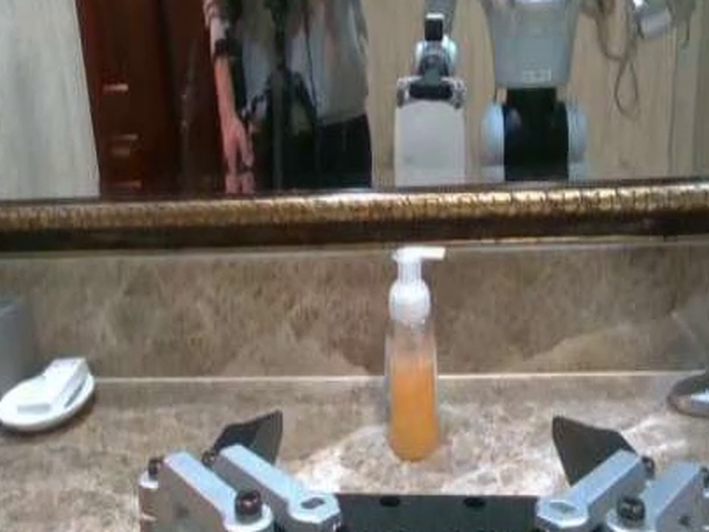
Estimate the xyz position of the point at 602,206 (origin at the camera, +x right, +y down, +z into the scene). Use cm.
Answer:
(24.4, -4.4, 55.0)

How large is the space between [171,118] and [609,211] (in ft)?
4.998

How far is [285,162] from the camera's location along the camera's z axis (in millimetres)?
1429

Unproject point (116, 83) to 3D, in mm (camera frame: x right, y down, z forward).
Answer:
(-712, -413, 1760)

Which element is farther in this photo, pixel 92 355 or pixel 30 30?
pixel 30 30

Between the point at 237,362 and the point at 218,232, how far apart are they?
0.108 meters

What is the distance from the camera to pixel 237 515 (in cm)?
11.9

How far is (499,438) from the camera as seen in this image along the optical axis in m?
0.511

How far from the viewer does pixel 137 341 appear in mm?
634

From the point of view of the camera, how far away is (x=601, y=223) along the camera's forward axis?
0.563 m

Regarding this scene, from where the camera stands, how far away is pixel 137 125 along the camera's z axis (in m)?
1.798

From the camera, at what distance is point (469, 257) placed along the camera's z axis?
575 mm

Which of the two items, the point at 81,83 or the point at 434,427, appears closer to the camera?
the point at 434,427

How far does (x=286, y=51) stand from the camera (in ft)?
4.558

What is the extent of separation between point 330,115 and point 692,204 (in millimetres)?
984

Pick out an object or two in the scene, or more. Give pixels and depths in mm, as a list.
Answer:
- soap bottle [413,359]: 492 mm

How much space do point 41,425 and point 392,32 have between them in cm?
230.8

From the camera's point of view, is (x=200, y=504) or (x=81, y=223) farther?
(x=81, y=223)
